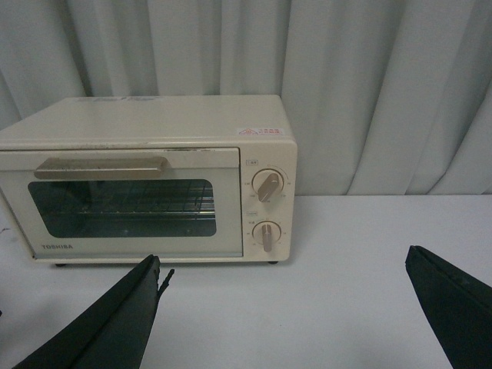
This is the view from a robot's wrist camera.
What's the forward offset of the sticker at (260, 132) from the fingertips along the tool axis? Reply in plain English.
The fingertips would draw level with the sticker at (260, 132) after a forward move of 258 mm.
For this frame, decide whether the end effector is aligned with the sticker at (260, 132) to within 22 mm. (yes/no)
No.
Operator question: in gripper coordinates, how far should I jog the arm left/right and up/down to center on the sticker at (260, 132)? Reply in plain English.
In the end effector's frame, pointing the fingers straight at the sticker at (260, 132) calls for a shift of 7 mm to the right and 50 mm down.
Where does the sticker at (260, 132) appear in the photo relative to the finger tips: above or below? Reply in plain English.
In the photo, the sticker at (260, 132) is above the finger tips.
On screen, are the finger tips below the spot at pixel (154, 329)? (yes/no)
No.
